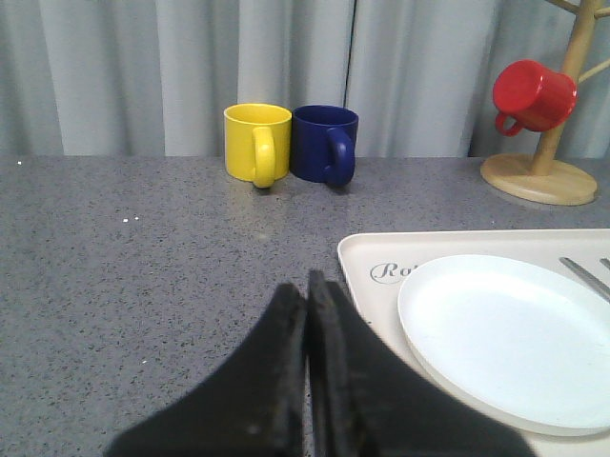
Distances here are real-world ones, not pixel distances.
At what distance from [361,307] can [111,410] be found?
0.662ft

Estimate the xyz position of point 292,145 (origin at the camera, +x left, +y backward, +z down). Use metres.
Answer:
(0.018, -0.626, -0.083)

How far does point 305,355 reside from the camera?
4.17 inches

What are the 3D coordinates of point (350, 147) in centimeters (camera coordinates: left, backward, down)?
(-5.4, -56.8, -7.3)

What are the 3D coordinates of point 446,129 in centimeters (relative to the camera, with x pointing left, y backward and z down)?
(-21.2, -70.8, -11.7)

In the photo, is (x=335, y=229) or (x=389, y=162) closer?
(x=335, y=229)

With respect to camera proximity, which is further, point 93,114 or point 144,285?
point 93,114

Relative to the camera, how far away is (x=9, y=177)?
0.590 meters

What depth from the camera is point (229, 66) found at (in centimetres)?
64.9

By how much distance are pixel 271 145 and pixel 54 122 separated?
1.071ft

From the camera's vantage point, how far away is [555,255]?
1.606ft

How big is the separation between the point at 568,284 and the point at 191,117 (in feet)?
1.636

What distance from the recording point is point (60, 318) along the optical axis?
0.372m

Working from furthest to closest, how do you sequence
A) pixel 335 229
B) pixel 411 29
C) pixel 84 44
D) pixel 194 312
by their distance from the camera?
pixel 411 29
pixel 84 44
pixel 335 229
pixel 194 312

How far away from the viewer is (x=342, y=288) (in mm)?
423

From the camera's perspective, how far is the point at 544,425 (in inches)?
11.47

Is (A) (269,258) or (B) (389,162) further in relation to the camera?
(B) (389,162)

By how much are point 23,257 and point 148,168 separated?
0.734 feet

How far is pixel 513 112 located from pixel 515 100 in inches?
0.56

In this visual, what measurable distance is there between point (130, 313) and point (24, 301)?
0.294 feet

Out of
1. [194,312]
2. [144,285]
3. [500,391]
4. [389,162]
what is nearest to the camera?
[500,391]

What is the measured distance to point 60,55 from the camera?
1.948ft

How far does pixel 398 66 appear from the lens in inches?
25.97
